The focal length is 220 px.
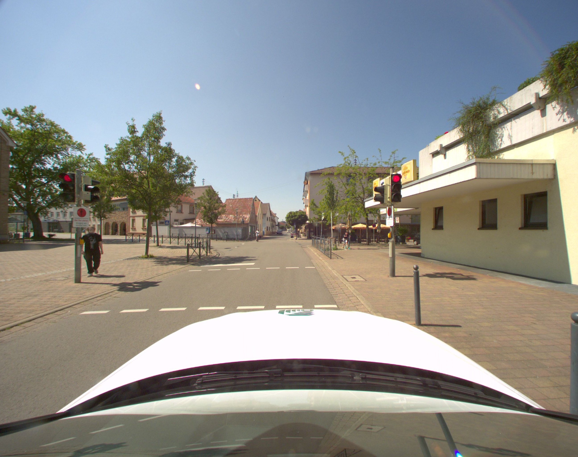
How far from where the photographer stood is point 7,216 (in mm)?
21352

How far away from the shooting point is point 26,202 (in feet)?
84.7

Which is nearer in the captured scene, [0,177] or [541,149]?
[541,149]

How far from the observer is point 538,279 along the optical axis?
5.55m

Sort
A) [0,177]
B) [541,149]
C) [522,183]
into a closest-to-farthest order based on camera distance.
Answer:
1. [541,149]
2. [522,183]
3. [0,177]

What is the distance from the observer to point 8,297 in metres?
4.97

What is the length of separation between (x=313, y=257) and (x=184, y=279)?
659 centimetres

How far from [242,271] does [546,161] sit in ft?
30.3

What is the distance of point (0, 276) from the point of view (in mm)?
7044

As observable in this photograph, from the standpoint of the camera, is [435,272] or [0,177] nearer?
[435,272]

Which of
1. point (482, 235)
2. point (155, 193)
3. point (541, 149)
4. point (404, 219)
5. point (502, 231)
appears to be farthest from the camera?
point (404, 219)

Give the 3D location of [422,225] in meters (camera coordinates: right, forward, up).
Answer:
(6.45, 10.76, 0.07)

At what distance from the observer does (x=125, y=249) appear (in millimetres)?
17394

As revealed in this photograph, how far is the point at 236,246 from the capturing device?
70.4 feet

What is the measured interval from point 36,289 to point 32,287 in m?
0.42

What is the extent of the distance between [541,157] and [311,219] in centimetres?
3002

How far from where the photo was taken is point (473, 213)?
7.89 m

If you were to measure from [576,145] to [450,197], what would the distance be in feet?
12.8

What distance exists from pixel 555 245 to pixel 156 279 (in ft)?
36.9

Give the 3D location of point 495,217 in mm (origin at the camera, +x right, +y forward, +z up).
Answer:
(6703, 7160, 330)

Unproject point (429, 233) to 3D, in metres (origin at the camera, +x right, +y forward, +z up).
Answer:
(6.47, 10.27, -0.27)

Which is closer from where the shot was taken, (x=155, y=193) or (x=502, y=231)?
(x=502, y=231)

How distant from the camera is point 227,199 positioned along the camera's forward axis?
42.6 m
